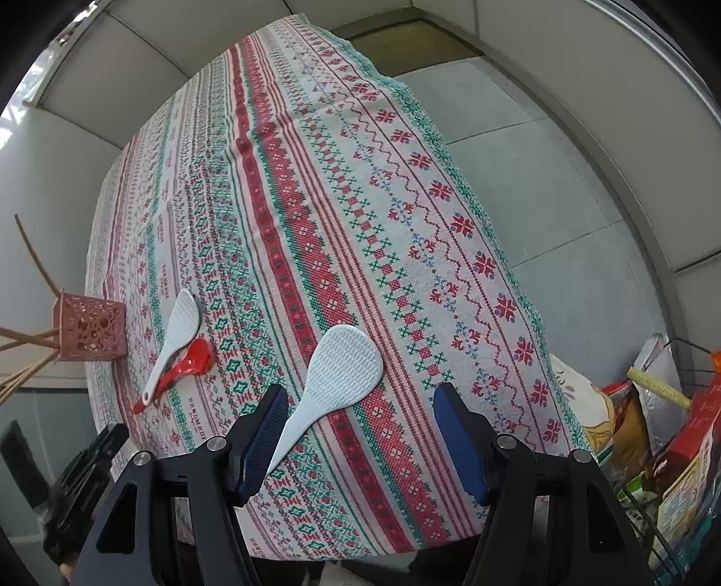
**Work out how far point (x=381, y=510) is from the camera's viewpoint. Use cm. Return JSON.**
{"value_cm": 15.8}

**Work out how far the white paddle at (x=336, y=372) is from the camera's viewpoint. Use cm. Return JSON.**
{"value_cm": 17.3}

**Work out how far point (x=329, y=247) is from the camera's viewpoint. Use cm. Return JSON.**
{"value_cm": 18.6}

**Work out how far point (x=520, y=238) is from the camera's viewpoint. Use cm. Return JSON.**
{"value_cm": 44.2}

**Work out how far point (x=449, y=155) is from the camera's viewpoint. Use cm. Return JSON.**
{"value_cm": 18.1}

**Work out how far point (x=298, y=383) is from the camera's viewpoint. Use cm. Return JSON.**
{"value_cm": 18.3}

